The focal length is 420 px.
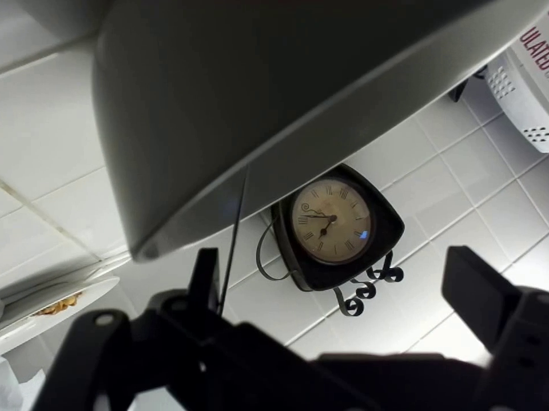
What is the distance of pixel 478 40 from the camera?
0.512 ft

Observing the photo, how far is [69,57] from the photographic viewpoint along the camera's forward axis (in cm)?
12.9

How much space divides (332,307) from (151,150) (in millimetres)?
570

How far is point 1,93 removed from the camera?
12.6cm

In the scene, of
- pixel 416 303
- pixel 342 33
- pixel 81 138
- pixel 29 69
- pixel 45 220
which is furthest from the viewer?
pixel 416 303

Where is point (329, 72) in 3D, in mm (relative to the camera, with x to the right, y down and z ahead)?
(8, -19, 61)

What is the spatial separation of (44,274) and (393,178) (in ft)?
1.719

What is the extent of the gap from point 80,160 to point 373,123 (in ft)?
0.464

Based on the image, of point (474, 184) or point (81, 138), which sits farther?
point (474, 184)

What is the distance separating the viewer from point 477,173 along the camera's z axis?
738 millimetres

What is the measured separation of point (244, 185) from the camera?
0.578 feet

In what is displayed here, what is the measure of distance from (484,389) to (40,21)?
0.437 feet

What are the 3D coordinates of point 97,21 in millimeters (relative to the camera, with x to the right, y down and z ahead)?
(-52, -54, 122)

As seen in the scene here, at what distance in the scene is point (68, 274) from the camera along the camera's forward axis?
0.436 metres

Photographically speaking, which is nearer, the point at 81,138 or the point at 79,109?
the point at 79,109

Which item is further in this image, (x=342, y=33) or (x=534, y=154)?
(x=534, y=154)

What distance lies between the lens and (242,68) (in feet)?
0.226

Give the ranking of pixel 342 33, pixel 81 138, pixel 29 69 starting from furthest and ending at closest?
pixel 81 138 → pixel 29 69 → pixel 342 33

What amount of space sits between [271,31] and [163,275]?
0.543m

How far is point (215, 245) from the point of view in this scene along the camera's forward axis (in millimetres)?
604

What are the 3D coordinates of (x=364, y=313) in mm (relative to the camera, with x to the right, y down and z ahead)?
(133, 161, 630)

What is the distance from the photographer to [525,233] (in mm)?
735

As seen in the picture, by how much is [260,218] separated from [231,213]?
0.453 m
